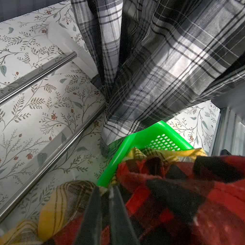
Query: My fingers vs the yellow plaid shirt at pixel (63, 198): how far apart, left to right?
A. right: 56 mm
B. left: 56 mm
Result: B
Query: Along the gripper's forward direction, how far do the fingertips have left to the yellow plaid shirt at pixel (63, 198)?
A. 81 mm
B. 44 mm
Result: A
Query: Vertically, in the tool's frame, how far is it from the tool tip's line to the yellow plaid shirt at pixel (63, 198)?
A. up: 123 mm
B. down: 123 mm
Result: B
